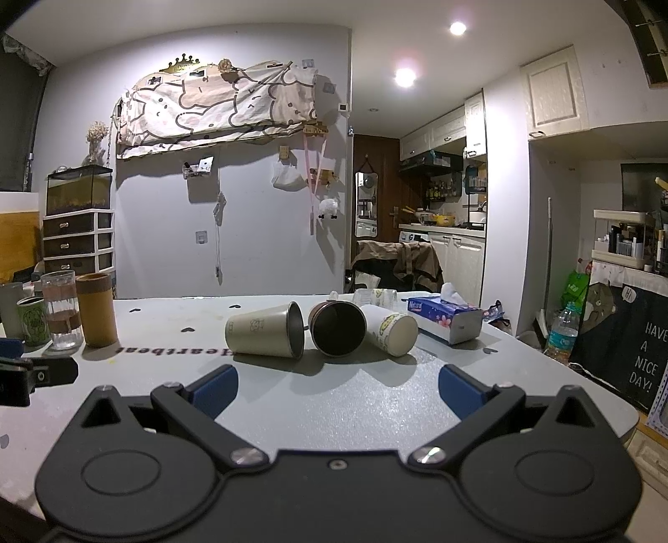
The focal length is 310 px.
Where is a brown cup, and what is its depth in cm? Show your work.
Location: (337, 330)
Edges: (334, 300), (341, 356)
Size in the image = sqrt((341 - 334)^2 + (356 - 300)^2) = 56 px
Real size ≈ 8.2 cm
Distance from the camera = focal length * real size / size in the image = 310 * 8.2 / 56 = 45.4 cm
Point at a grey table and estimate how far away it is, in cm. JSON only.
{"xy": [375, 401], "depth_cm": 32.9}
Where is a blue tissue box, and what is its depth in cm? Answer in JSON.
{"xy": [446, 320], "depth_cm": 47.3}
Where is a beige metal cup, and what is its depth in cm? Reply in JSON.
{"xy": [263, 330], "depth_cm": 40.5}
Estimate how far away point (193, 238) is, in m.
1.253
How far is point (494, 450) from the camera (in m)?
0.053
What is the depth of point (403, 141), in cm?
324.2
